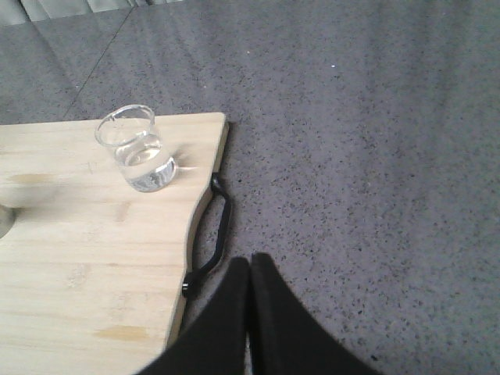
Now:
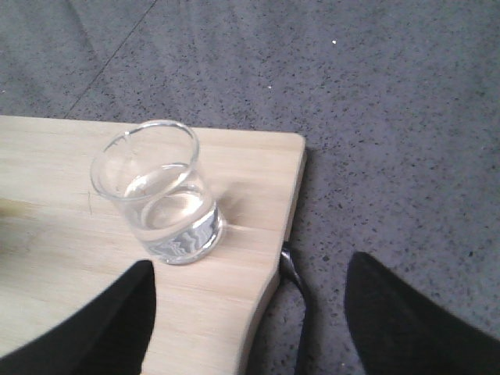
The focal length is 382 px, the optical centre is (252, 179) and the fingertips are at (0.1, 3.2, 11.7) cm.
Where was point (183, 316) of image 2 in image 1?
[155, 214]
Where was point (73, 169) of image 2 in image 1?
[75, 151]
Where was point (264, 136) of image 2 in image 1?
[200, 116]
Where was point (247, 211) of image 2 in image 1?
[190, 159]
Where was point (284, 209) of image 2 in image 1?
[212, 155]
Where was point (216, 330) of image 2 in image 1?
[173, 218]
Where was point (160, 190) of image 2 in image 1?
[136, 145]
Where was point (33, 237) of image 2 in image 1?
[56, 192]
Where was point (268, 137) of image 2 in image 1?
[202, 117]
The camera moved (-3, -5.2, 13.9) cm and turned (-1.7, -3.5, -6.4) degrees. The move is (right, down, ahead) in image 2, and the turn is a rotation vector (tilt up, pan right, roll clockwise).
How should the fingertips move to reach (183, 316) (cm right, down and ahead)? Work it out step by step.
In image 1: (155, 214)
Lens distortion: small
With the camera's turn undone = (155, 214) rotated by (1.7, 3.5, 6.4) degrees = (177, 193)
Shift in y = 193 − 316 = -123 px
Pixels from centre = 193 − 179 = 14 px
Depth = (focal length × move down − pixels from centre × move ahead) ÷ shift = (382 × (-5.2) − 14 × 13.9) ÷ (-123) = (-1986.4 − 194.6) ÷ (-123) = -2181 ÷ (-123) = 17.7 cm
Right of the camera = (x − centre x) × depth ÷ focal length = (183 − 252) × 17.7 ÷ 382 = -3.2 cm
Down from the camera = (y − centre y) × depth ÷ focal length = (316 − 179) × 17.7 ÷ 382 = 6.3 cm
Offset = (right, down, depth) − fingertips = (-3.2, 6.3, 17.7) − (0.1, 3.2, 11.7) = (-3.3, 3.1, 6.0) cm
Between the fingers? no
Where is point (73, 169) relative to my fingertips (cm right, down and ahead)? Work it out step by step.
In image 1: (75, 151)
Lens distortion: small
With the camera's turn undone = (75, 151) rotated by (1.7, 3.5, 6.4) degrees = (107, 123)
Shift in y = 123 − 169 = -46 px
Pixels from centre = 123 − 179 = -56 px
Depth = (focal length × move down − pixels from centre × move ahead) ÷ shift = (382 × (-5.2) − (-56) × 13.9) ÷ (-46) = (-1986.4 − (-778.4)) ÷ (-46) = -1208 ÷ (-46) = 26.3 cm
Right of the camera ≈ -12.2 cm
Down from the camera ≈ -0.6 cm
Offset = (right, down, depth) − fingertips = (-12.2, -0.6, 26.3) − (0.1, 3.2, 11.7) = (-12.3, -3.8, 14.6) cm
Between the fingers? no
